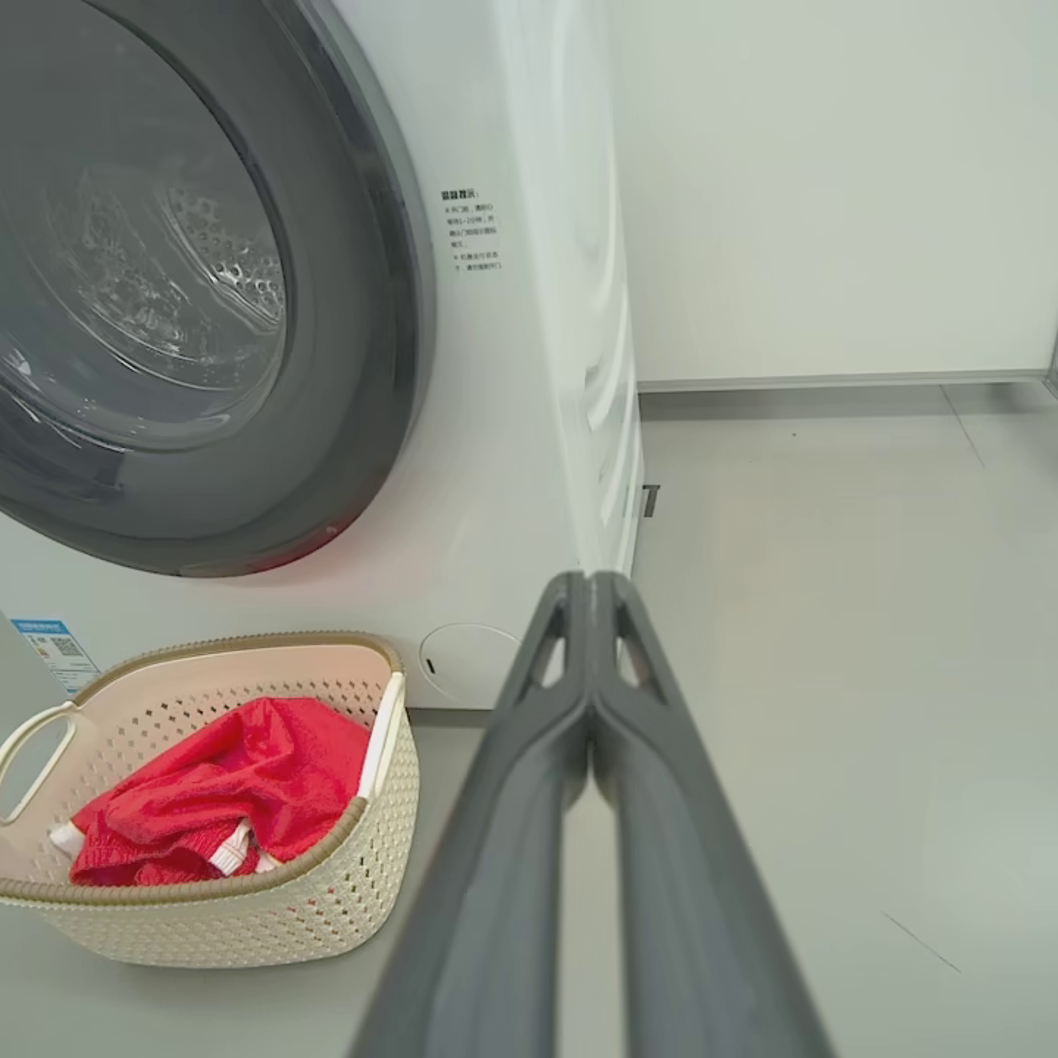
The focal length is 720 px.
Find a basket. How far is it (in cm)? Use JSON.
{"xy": [297, 913], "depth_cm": 41.1}
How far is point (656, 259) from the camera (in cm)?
90.8
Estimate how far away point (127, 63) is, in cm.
37.7
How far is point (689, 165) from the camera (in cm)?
83.9
